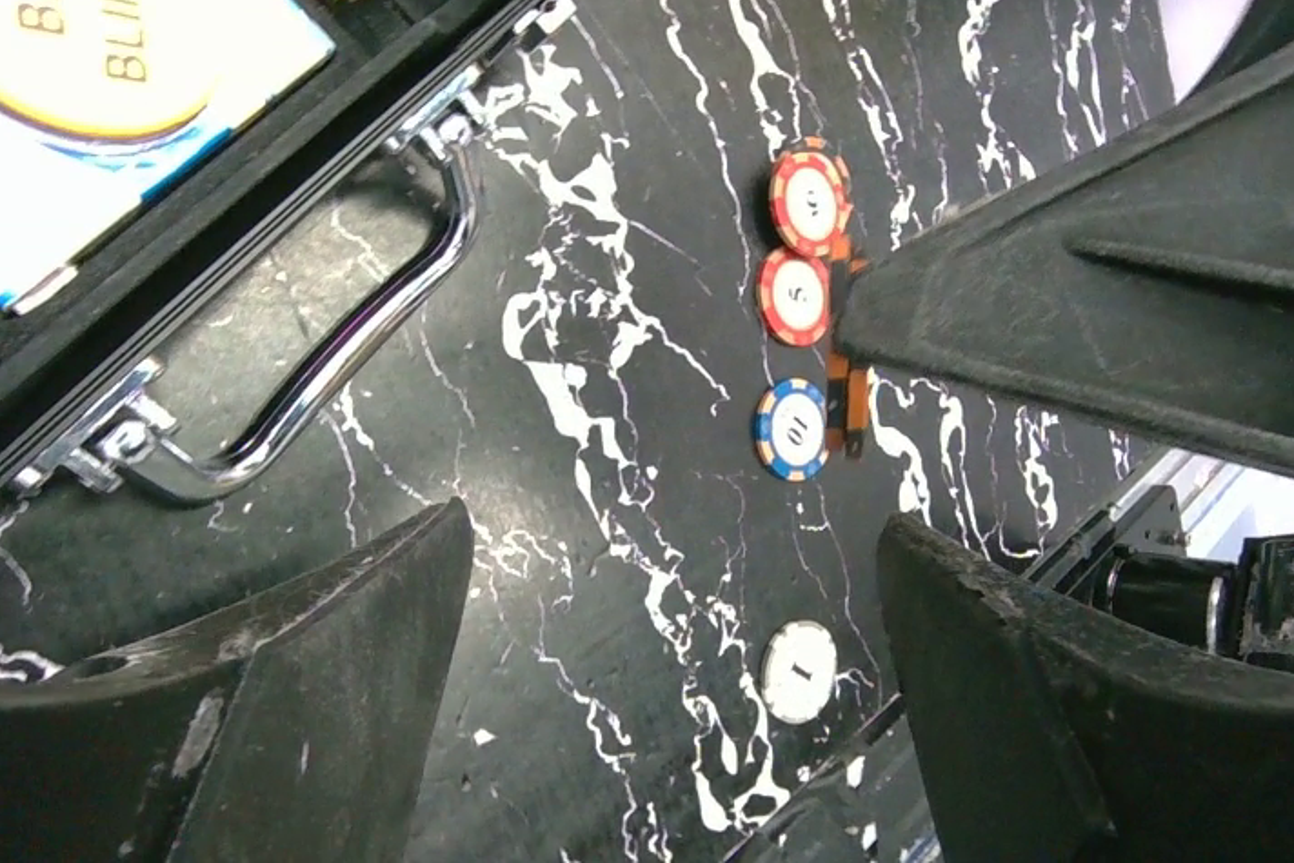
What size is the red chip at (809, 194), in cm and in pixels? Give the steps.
True size ≈ 4.1 cm
Opposite edges: (809, 151), (809, 257)
Size in the image = 257 - 151 = 106 px
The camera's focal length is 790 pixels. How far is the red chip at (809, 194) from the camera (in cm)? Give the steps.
Distance = focal length × true size / size in the image = 790 × 4.1 / 106 = 30.6 cm
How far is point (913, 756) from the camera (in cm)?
36.0
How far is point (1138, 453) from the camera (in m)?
0.497
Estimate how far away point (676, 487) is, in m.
0.276
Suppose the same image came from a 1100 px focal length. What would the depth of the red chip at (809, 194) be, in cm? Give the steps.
Distance = focal length × true size / size in the image = 1100 × 4.1 / 106 = 42.5 cm
